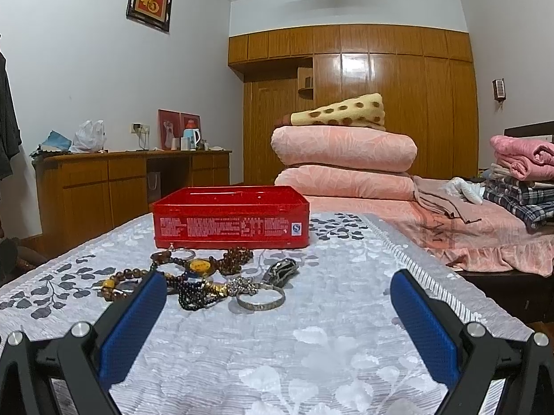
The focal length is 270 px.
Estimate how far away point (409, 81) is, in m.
3.042
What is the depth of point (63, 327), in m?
0.164
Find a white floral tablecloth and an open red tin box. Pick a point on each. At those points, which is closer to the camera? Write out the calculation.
White floral tablecloth: pixel (277, 384), depth ~ 14.4 cm
Open red tin box: pixel (230, 223), depth ~ 39.9 cm
Depths: 14.4 < 39.9
Closer: white floral tablecloth
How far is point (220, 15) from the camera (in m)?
3.362
